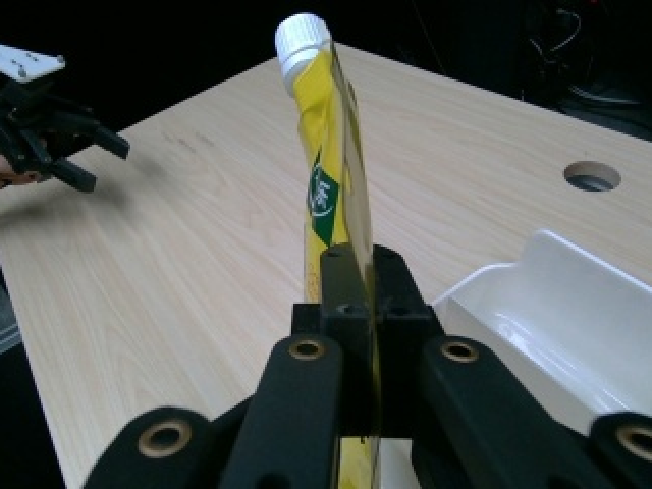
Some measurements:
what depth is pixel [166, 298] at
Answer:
412 millimeters
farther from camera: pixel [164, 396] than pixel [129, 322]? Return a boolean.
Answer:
False
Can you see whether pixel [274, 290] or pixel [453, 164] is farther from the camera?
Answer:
Pixel [453, 164]
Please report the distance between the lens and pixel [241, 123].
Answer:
626 millimeters
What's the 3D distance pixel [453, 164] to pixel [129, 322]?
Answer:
368 millimeters
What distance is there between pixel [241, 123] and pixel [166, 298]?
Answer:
311 millimeters
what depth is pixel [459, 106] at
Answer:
568 millimeters
